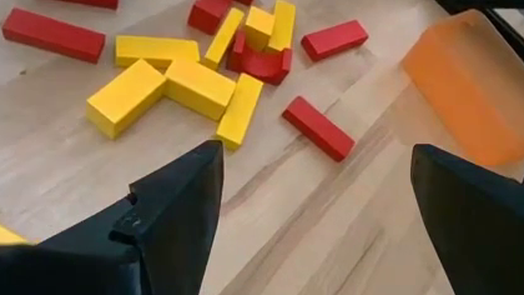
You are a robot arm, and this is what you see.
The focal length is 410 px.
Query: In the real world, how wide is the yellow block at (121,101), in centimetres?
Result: Approx. 3.5cm
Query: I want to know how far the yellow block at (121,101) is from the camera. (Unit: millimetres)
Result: Approx. 320mm
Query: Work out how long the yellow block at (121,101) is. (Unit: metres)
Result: Approx. 0.065m
